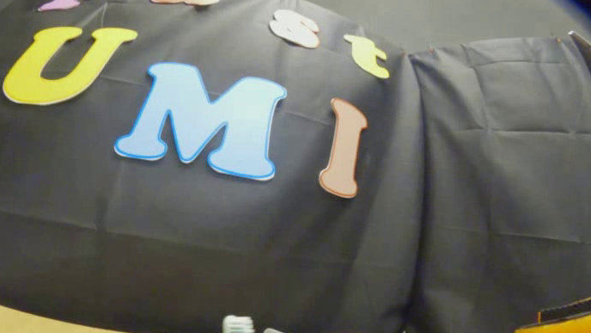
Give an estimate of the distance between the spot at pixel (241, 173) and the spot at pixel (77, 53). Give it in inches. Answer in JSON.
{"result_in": 26.6}
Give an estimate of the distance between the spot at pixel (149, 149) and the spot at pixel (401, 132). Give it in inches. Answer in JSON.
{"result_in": 37.6}
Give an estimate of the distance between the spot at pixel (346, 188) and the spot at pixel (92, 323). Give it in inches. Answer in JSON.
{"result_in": 33.8}
